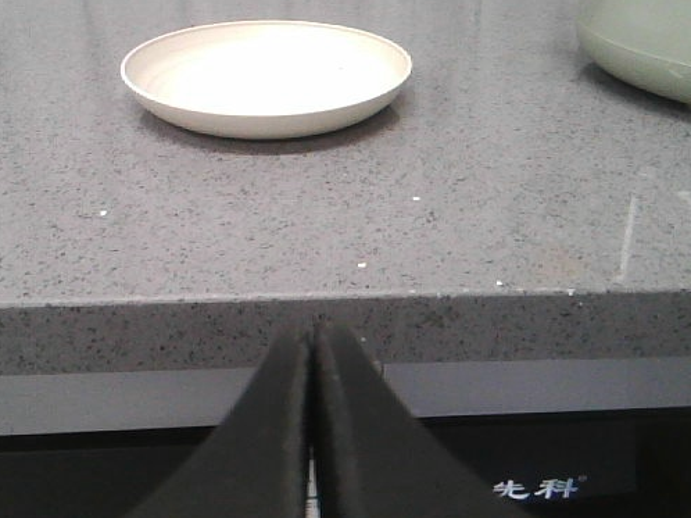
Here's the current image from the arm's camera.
Prompt: How far is it, along the gripper's heading, from the fingertips to the white plate at column 246, row 79 (metres)? Digits only.
Response: 0.400

Prompt: The gripper must shift which way to line up with the white plate at column 246, row 79, left or right?
Response: left

